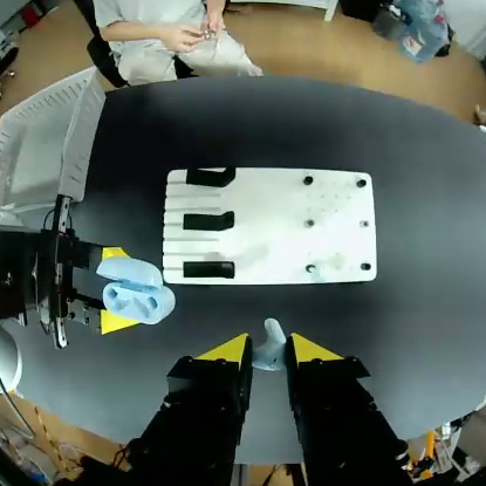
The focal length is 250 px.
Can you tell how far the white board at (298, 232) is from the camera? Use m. Maybe 0.331 m.
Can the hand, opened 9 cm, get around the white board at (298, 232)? no
